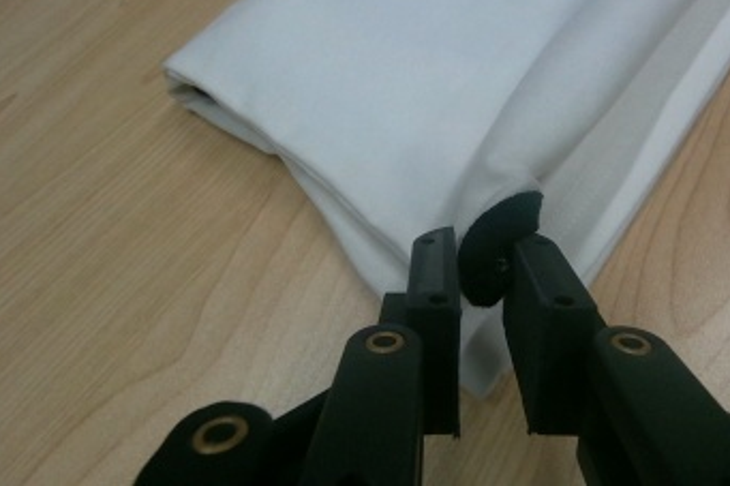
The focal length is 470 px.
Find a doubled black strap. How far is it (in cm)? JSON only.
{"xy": [506, 223], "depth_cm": 9.7}
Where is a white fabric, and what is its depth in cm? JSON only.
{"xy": [446, 90], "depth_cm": 15.8}
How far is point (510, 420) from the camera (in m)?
0.117
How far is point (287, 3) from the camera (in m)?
0.175
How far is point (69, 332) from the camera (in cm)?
14.7
